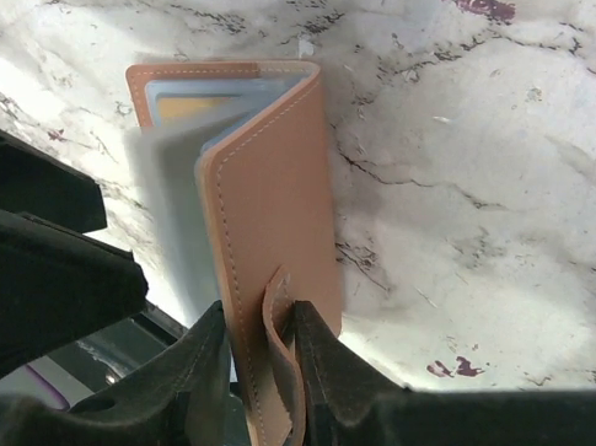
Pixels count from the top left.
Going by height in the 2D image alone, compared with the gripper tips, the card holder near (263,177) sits higher.
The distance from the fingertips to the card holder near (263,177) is 1.9 inches.
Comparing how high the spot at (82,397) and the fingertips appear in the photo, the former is lower.
